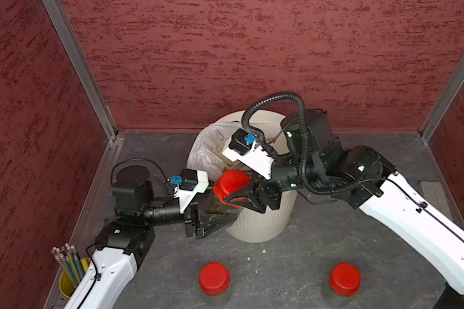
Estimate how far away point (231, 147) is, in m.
0.53
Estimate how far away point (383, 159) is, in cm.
47.9
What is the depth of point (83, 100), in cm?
108.8
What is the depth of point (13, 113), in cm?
76.3
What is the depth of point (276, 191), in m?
0.58
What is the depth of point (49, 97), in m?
0.90
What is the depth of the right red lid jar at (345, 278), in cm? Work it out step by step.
Edge pixels: (330, 271), (360, 285)
Actual size ≈ 7.3 cm
Size in the image = √((360 - 330)² + (285 - 271)²) = 33 px
Focal length ≈ 330 px
Depth = focal length · actual size / size in the image = 330 · 7.3 / 33 = 73.0 cm
